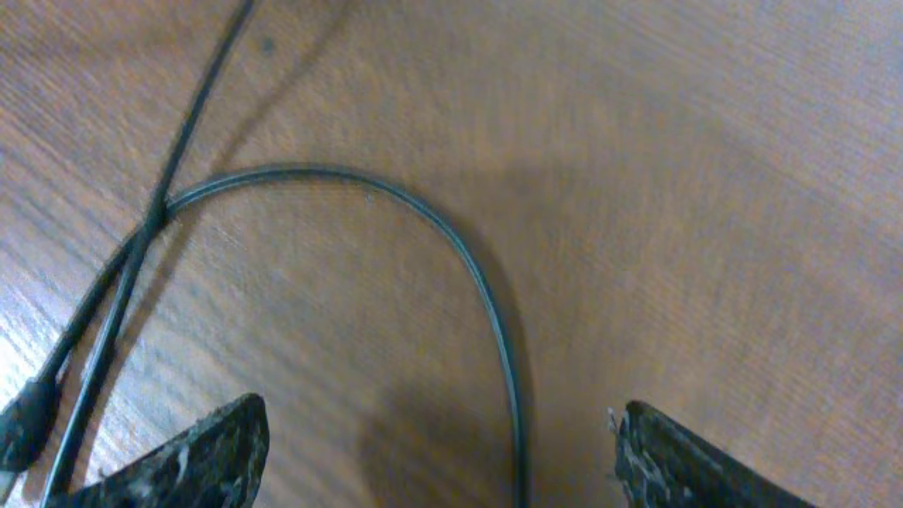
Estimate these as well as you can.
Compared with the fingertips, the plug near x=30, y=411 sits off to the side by 0.10 meters left.
